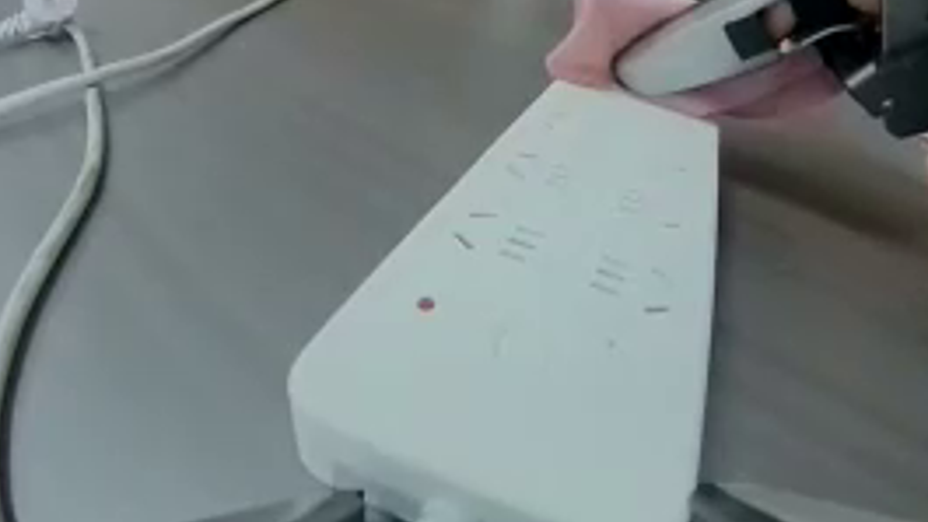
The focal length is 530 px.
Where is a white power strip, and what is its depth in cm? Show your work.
Position in the image: (544, 285)
Edges: (394, 253), (706, 388)
Apparent span = √((706 - 394)² + (388 - 253)²) = 340 px
Actual span ≈ 8.1 cm
Depth = focal length · actual span / apparent span = 530 · 8.1 / 340 = 12.6 cm
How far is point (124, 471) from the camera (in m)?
0.099
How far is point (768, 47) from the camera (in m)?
0.201
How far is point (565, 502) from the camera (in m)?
0.088
